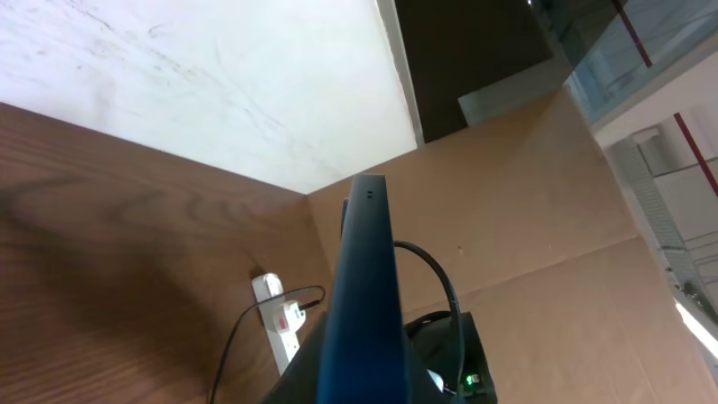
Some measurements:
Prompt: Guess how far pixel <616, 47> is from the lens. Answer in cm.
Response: 288.4 cm

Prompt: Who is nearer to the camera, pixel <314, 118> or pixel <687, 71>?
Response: Pixel <314, 118>

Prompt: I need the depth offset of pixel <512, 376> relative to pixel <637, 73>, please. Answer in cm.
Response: -184.0 cm

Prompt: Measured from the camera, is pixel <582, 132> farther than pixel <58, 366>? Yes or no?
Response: Yes

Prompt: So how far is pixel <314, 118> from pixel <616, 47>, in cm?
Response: 329.6 cm

